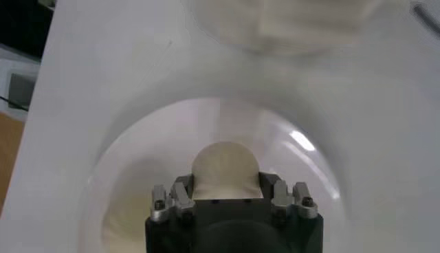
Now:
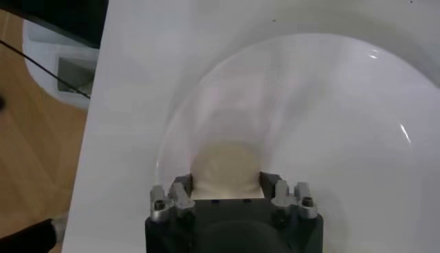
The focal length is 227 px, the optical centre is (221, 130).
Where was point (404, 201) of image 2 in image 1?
hidden
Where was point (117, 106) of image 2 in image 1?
[46, 152]
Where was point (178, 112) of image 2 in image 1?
[100, 163]
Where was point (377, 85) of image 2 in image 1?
[277, 141]
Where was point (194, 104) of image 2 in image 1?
[116, 156]
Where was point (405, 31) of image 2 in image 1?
[304, 93]
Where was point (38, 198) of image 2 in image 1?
out of view
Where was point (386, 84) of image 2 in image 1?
[283, 141]
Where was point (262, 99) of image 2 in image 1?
[180, 150]
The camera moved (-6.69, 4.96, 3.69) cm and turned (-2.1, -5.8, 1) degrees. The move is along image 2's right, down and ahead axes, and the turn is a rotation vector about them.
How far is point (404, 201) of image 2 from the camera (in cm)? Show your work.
Match in image 1: hidden, so can't triangulate
Depth ≈ 23.8 cm
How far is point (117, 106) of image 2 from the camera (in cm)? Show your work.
Match in image 1: (46, 152)
Lens distortion: small
Without the rotation = (46, 152) rotated by (2.1, 5.8, -1) degrees = (81, 145)
Shift in y = 145 − 106 = 39 px
Pixels from centre = 145 − 130 = 15 px
Depth = (focal length × move down − pixels from centre × move ahead) / shift = (227 × 4.96 − 15 × 3.69) / 39 = (1125.92 − 55.35) / 39 = 1070.57 / 39 = 27.5 cm
